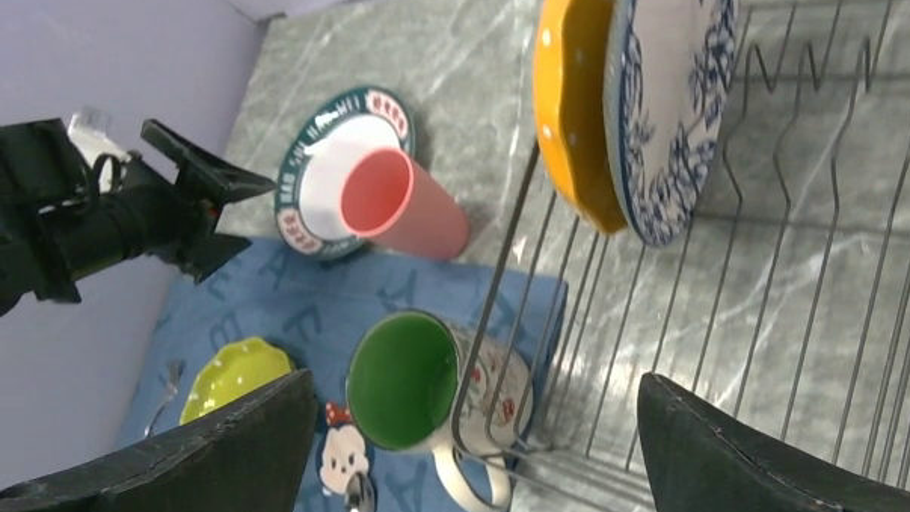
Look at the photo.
If air were blown at the blue-patterned plate at (x=672, y=44) from the outside inward toward the photo's middle, which way would the blue-patterned plate at (x=672, y=44) be pushed, left or right?

left

If this photo were flipped top-to-bottom, on which side would the dish rack at (x=806, y=302) appear, left or right?

right

